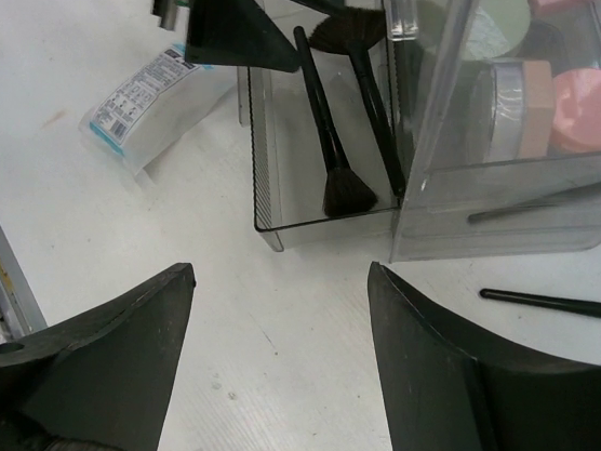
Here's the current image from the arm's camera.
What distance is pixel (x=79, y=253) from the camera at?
Close to 0.402 m.
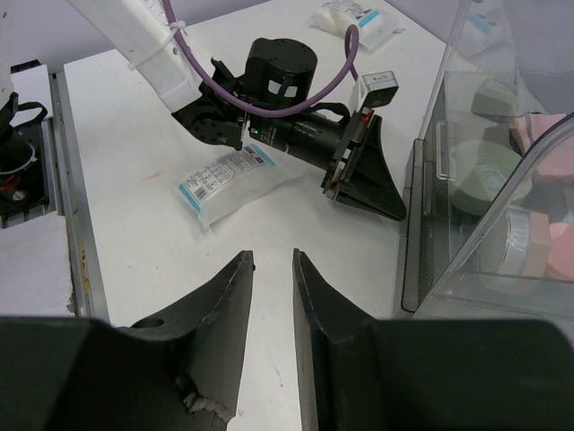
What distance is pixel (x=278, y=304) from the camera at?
Close to 0.412 m.
